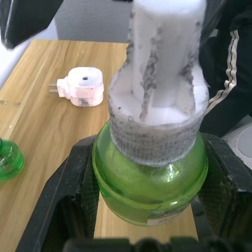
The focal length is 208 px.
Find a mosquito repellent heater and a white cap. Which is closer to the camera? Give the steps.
Mosquito repellent heater: at (83, 87), depth ~ 31.5 cm
White cap: at (158, 79), depth ~ 5.1 cm
Depths: 5.1 < 31.5
Answer: white cap
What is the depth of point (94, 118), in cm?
31.9
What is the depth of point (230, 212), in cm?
6.1
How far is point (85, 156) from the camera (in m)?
0.069
